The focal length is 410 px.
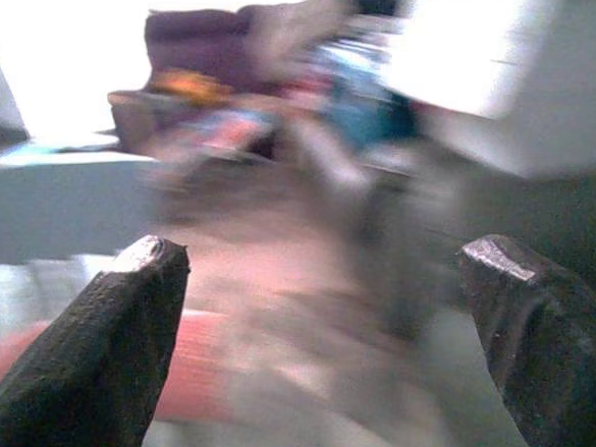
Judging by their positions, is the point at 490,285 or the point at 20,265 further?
the point at 20,265

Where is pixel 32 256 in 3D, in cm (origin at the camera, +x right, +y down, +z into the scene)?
(-56.1, 6.9, 85.7)

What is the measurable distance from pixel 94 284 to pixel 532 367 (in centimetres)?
8.0

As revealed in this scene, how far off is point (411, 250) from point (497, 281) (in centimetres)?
75.5

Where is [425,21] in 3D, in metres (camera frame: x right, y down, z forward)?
(0.257, -0.406, 0.828)

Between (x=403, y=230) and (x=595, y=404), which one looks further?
(x=403, y=230)

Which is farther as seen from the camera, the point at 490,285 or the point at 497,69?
the point at 497,69

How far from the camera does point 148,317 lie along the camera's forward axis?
7.5 cm

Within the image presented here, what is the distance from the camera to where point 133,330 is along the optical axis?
69 millimetres

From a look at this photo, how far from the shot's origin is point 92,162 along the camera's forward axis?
0.818 metres

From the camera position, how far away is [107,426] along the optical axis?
0.063m

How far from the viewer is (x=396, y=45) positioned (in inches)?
36.38

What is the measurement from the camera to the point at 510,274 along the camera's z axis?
0.265 ft

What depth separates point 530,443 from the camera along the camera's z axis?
0.076m

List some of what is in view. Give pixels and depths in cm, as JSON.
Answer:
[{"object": "white box", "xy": [497, 67], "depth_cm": 61.0}]

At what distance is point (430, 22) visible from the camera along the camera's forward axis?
2.666 feet
